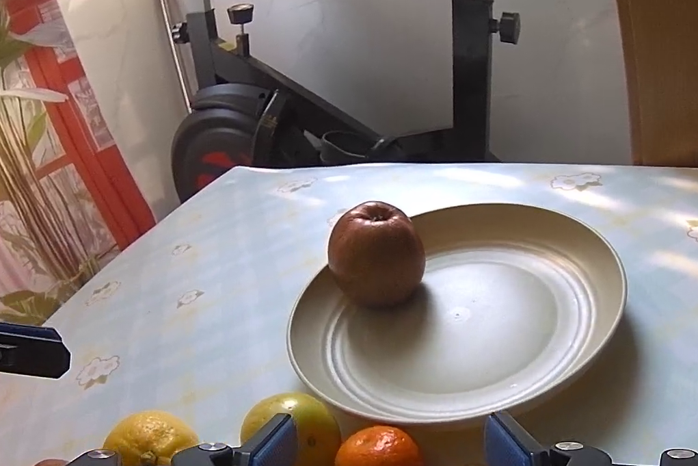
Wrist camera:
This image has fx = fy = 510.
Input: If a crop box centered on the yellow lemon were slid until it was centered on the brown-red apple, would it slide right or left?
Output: right
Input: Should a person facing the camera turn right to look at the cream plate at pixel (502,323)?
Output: no
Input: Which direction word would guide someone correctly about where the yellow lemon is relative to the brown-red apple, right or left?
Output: left
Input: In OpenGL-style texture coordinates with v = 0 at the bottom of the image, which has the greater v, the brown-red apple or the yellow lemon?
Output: the brown-red apple
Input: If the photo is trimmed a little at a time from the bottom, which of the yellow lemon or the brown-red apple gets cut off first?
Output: the yellow lemon
